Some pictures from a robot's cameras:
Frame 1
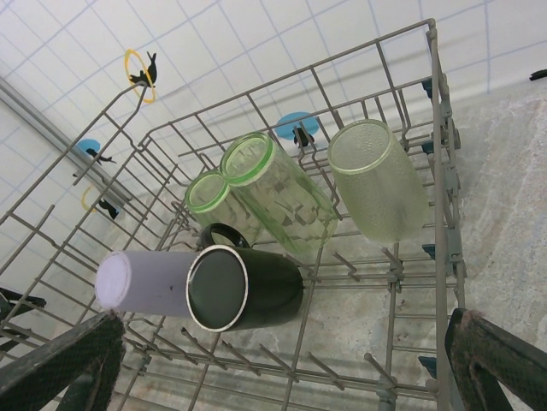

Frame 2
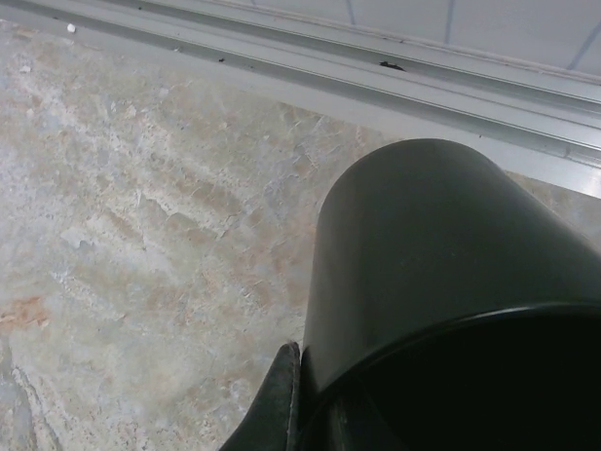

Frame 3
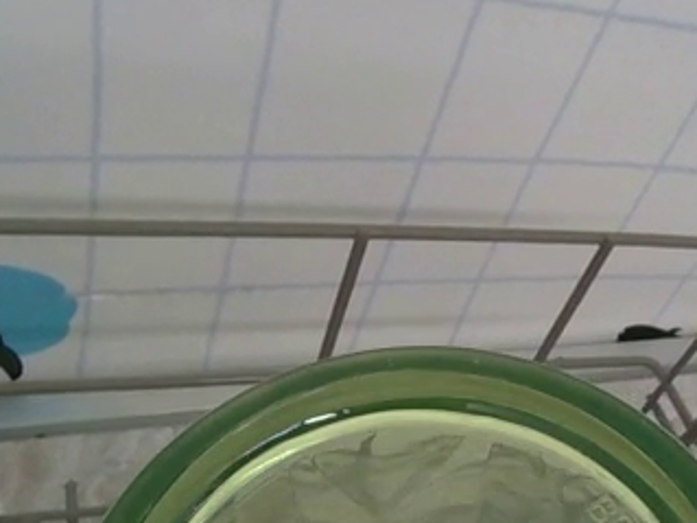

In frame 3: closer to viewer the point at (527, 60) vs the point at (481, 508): The point at (481, 508)
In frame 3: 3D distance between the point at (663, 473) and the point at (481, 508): 1.7 centimeters
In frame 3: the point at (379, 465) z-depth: 8.1 centimeters
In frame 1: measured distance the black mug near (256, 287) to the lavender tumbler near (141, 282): 12.8 centimeters
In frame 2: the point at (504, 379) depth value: 12.1 centimeters
